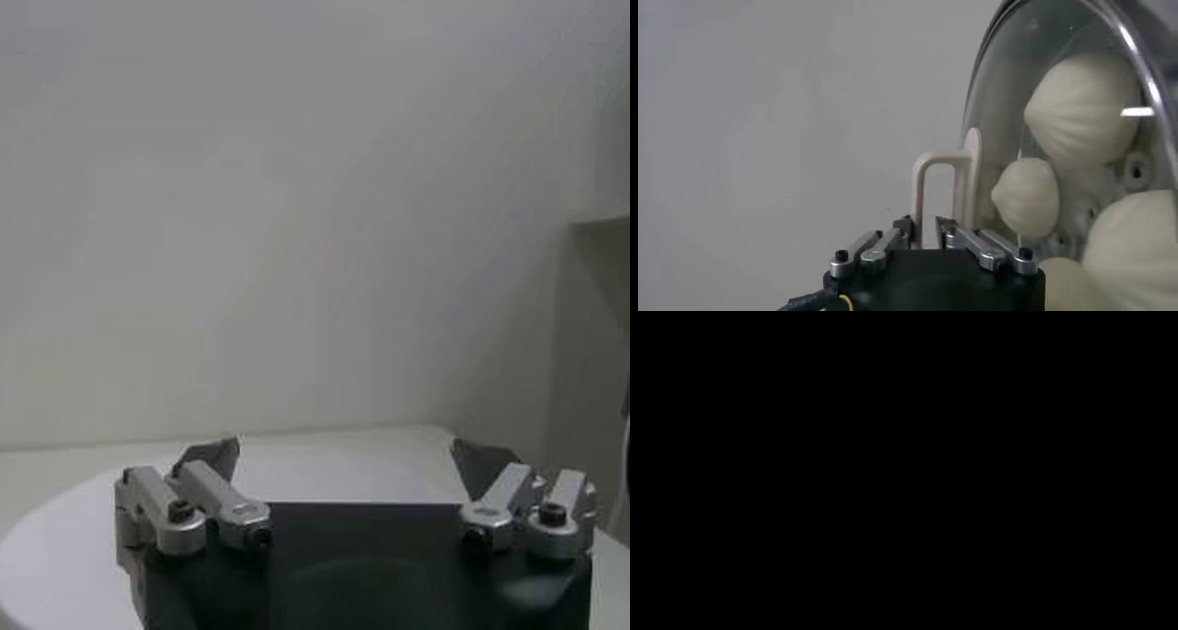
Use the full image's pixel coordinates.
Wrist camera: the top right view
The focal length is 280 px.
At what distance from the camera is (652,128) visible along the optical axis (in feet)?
1.699

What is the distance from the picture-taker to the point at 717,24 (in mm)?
504

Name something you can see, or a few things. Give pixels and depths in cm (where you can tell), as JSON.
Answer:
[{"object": "baozi", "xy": [1081, 106], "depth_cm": 19.9}, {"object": "glass lid", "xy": [1006, 101]}]

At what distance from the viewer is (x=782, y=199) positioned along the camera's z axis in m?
0.524

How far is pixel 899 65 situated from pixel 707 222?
1.562ft

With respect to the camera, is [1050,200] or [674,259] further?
[674,259]

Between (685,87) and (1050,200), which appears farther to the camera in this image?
(685,87)

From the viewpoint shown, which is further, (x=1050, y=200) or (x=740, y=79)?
(x=740, y=79)

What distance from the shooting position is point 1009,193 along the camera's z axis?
0.270 metres

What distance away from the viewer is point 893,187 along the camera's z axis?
52.3 cm

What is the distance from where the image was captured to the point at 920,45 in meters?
0.507

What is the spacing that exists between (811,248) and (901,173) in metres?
0.227

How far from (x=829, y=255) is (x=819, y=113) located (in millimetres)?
271

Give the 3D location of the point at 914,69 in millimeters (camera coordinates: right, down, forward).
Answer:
(7, -164, 509)

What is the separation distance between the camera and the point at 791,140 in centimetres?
51.4

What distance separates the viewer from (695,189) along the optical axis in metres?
0.526

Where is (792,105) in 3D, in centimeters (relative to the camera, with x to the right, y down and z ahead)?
(-21.8, -9.7, 51.0)

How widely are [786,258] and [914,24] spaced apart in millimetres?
504
